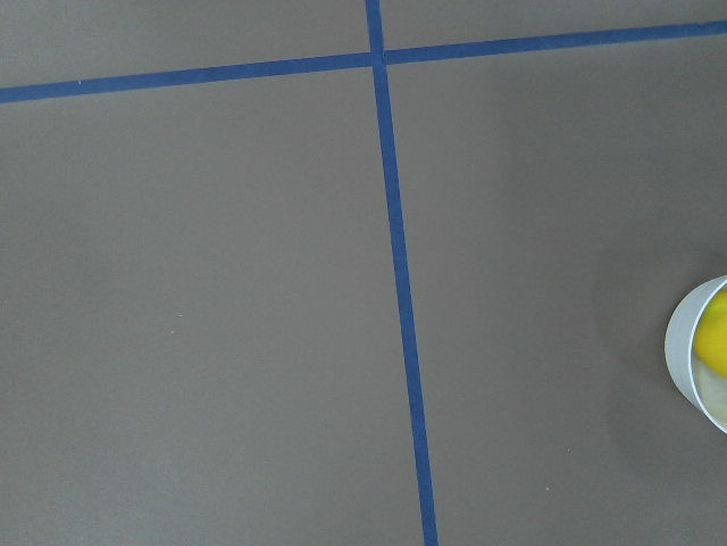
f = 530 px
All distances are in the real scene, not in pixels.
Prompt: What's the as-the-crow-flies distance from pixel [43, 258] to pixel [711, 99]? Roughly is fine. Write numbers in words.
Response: Four hundred eighty-two millimetres

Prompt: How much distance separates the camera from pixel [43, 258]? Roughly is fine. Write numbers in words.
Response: Three hundred fifty-eight millimetres

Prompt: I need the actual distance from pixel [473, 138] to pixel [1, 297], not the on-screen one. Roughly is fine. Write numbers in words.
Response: Three hundred forty-one millimetres

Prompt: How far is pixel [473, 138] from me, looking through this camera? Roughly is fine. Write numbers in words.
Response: Three hundred seventy millimetres

